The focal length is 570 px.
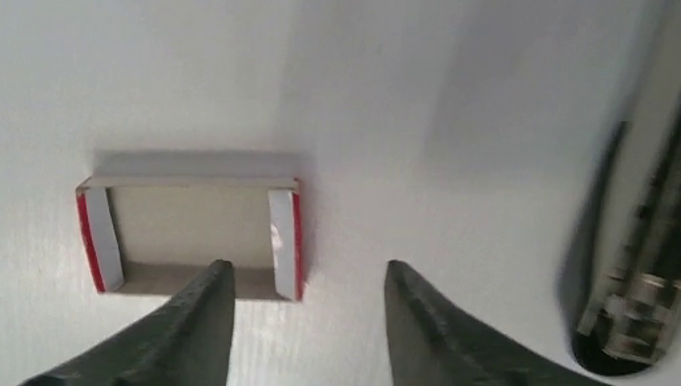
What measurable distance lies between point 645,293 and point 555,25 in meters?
0.07

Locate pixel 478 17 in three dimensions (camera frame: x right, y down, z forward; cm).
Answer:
(3.5, -4.5, 15.0)

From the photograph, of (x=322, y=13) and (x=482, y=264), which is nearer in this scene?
(x=322, y=13)

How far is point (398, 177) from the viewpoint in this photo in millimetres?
168

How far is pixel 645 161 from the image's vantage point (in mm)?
140

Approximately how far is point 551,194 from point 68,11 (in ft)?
0.48

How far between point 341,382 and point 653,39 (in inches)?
5.56

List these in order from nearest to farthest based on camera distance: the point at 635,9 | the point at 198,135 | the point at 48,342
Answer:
the point at 635,9
the point at 198,135
the point at 48,342

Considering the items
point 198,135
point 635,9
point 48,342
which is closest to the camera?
point 635,9

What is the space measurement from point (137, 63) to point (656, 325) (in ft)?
0.51

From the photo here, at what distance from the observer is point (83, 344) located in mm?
203

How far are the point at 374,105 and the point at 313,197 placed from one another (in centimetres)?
3.3

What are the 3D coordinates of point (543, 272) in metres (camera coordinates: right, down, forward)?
(0.061, 0.024, 0.176)

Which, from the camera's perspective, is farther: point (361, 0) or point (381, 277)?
point (381, 277)

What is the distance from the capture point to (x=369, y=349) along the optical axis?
193 mm

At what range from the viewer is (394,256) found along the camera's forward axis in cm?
17.8

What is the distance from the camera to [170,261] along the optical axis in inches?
7.27

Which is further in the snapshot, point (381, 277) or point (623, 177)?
point (381, 277)

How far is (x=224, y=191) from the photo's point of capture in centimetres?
17.4

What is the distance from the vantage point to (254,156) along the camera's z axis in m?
0.17

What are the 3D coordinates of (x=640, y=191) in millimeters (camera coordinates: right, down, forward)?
(72, 0, 140)

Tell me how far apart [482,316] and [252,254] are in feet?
0.25

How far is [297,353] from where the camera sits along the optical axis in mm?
196
